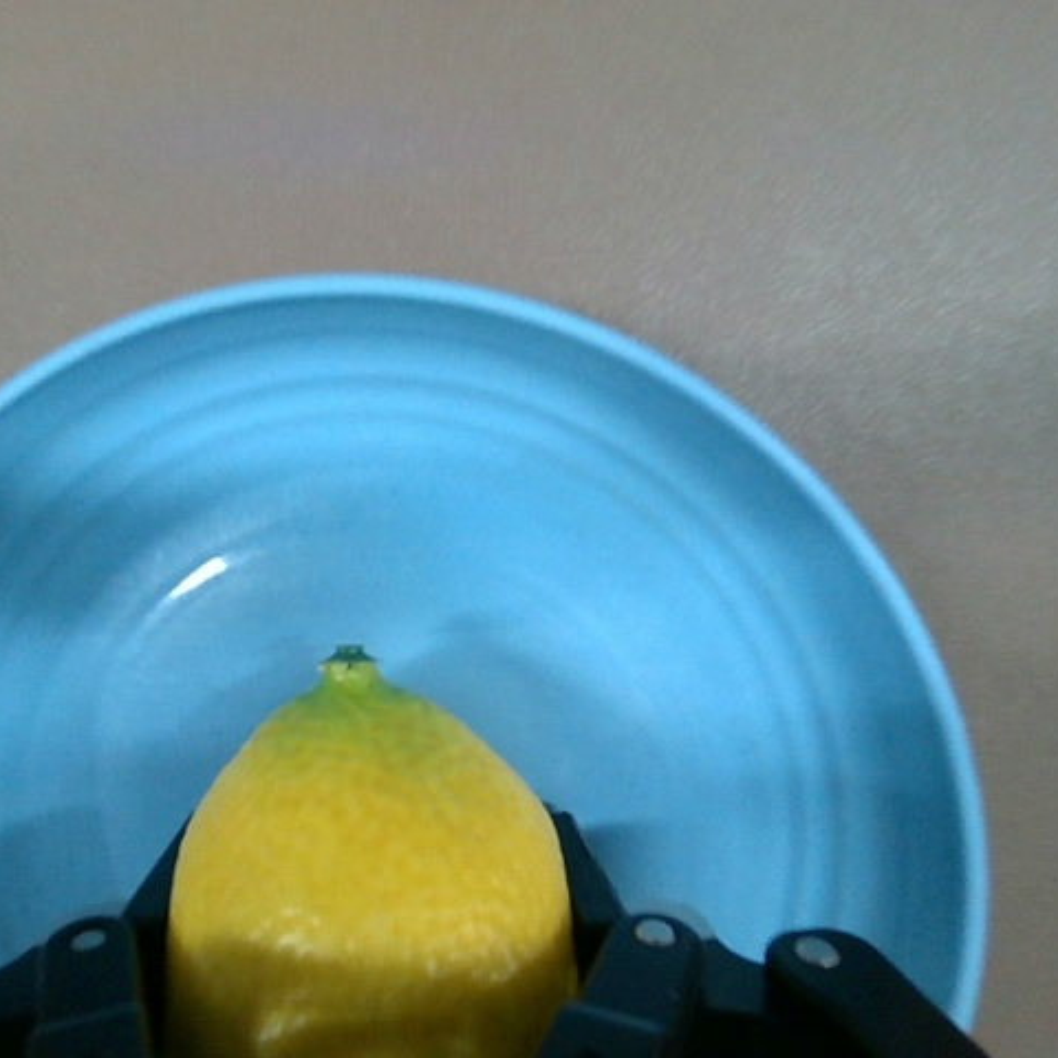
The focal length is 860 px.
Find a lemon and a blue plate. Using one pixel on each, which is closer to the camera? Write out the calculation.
Lemon: at (371, 893), depth ≈ 10.3 cm
Blue plate: at (452, 479), depth ≈ 14.6 cm
Comparison: 10.3 < 14.6
Answer: lemon
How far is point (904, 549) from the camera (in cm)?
15.1
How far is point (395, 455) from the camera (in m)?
0.146
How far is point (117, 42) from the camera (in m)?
0.154
